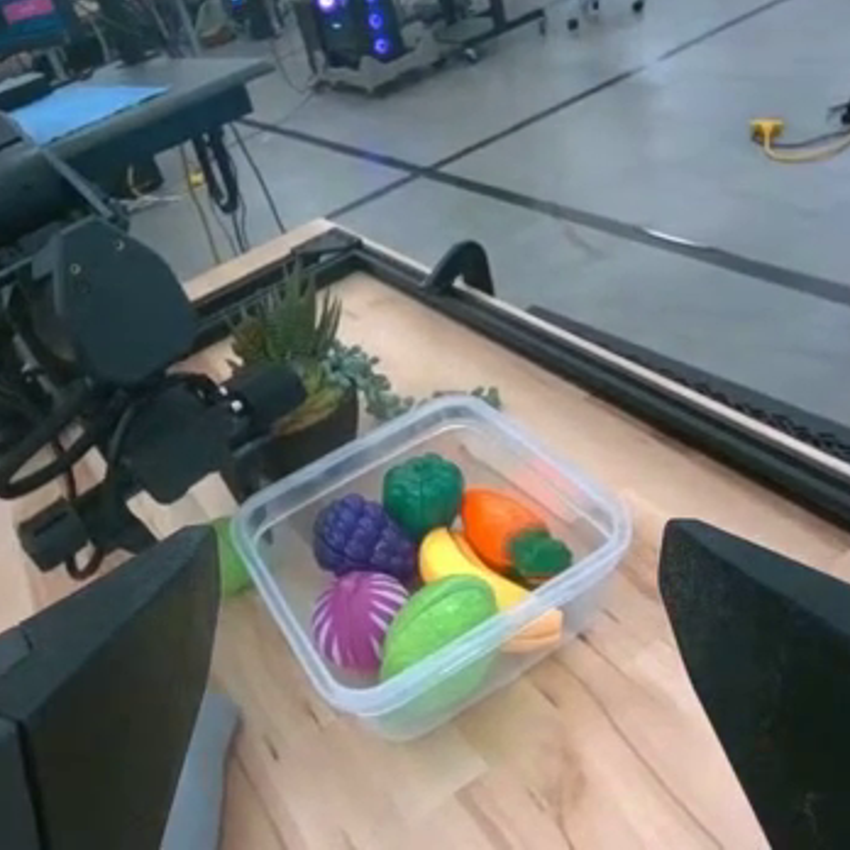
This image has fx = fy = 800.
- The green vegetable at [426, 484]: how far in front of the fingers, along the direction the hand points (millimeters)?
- The green vegetable at [426, 484] is 318 mm ahead.
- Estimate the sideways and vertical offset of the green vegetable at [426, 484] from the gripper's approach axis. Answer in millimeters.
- The gripper should go 23 mm right and 143 mm down.
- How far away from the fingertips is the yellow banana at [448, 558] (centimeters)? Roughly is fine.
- I'd put it at 33 cm.
